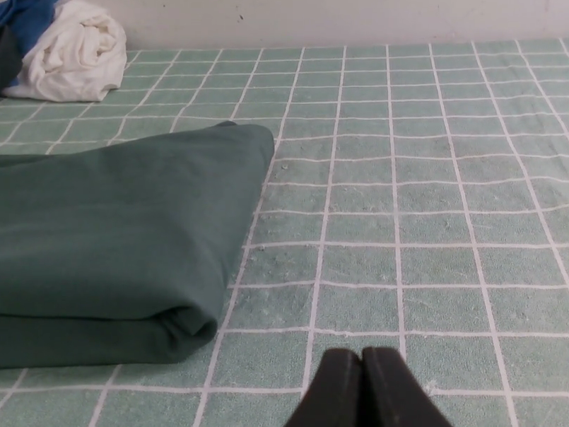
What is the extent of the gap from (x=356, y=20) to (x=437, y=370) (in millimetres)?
533

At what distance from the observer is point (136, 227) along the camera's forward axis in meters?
0.360

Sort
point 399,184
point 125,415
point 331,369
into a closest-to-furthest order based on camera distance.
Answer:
1. point 331,369
2. point 125,415
3. point 399,184

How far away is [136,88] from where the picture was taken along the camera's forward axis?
0.698 m

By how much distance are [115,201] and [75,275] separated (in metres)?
0.084

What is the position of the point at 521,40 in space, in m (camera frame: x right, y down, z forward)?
(0.278, -0.203, 0.737)

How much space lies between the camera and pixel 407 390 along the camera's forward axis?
0.095 meters

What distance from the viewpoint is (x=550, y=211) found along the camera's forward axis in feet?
1.426

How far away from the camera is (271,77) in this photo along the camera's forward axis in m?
0.702

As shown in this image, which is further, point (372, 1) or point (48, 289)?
point (372, 1)

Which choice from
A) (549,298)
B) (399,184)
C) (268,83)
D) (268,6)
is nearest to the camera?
(549,298)

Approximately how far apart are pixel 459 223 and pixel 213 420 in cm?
21.8

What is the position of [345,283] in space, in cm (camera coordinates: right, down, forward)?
(3.7, 4.3, 38.7)

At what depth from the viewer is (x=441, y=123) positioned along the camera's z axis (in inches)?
22.53

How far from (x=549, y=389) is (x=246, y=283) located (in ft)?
0.605

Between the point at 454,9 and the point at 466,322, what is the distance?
0.492 meters

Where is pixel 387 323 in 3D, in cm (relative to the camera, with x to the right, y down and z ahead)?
(5.8, 6.2, 35.4)

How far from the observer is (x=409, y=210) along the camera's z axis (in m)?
0.453

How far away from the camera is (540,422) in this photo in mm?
288

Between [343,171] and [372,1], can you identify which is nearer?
[343,171]

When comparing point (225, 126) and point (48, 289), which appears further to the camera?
point (225, 126)

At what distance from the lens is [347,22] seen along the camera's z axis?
761 millimetres

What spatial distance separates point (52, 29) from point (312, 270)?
48.7 centimetres
